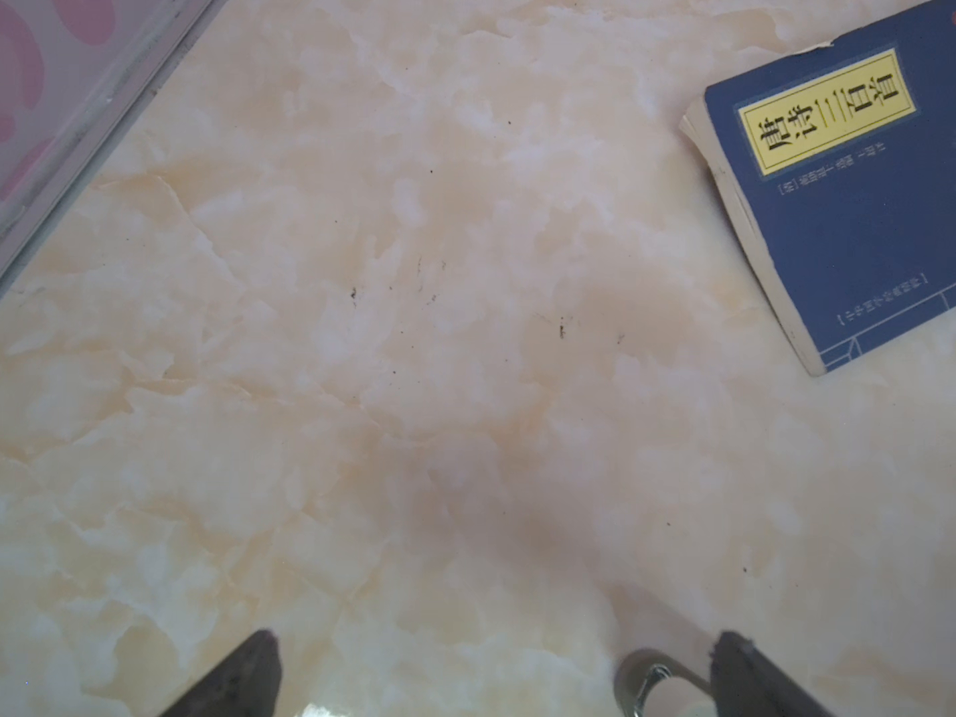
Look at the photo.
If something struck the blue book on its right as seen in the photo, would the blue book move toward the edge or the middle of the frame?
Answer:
the middle
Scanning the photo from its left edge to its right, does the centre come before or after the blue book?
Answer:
before
